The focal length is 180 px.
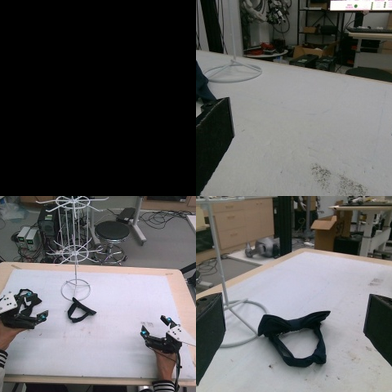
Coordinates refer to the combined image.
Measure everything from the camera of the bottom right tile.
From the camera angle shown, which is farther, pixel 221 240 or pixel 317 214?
pixel 317 214

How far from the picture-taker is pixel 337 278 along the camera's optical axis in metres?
0.48

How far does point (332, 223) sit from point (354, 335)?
2118 mm

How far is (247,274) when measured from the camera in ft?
1.85

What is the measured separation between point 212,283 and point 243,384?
1731mm

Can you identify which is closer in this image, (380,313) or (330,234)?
(380,313)

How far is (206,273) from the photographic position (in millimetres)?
2157

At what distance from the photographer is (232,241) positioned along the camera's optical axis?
9.228 feet

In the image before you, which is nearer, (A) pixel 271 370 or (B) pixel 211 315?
(B) pixel 211 315

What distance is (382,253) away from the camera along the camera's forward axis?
2469 mm

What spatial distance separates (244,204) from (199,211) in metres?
1.60

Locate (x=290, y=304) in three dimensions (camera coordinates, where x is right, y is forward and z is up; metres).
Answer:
(-0.009, 0.374, -0.023)

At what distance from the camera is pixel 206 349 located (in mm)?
74

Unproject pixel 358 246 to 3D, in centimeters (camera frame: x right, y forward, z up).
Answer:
(71.4, 206.7, 53.8)

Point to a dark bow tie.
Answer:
(295,335)

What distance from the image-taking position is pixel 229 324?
316 mm

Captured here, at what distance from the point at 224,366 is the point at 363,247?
80.93 inches

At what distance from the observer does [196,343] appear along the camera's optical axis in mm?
65
